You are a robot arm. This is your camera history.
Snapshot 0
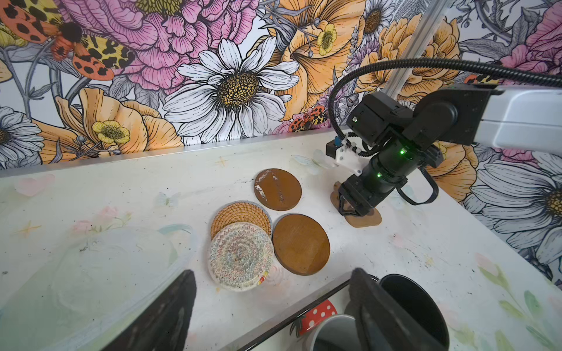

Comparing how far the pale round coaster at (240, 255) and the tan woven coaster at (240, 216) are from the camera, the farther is the tan woven coaster.
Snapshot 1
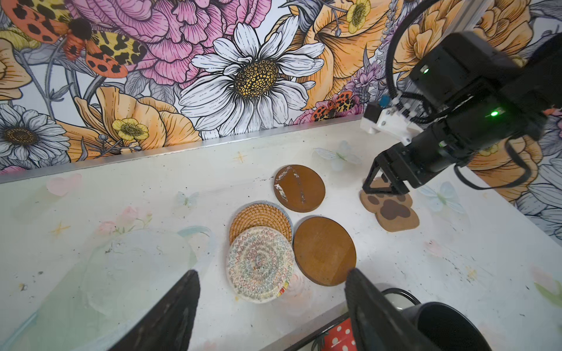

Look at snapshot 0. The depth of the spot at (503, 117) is 21 cm.
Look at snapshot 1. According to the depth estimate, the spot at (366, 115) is 35 cm from the camera.
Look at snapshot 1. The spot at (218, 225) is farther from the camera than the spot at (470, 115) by 13 cm.
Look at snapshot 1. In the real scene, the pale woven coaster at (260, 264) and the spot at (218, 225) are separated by 10 cm, point to point.
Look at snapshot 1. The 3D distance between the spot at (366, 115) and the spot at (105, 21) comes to 44 cm.
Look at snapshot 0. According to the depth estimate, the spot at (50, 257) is 28 cm from the camera.
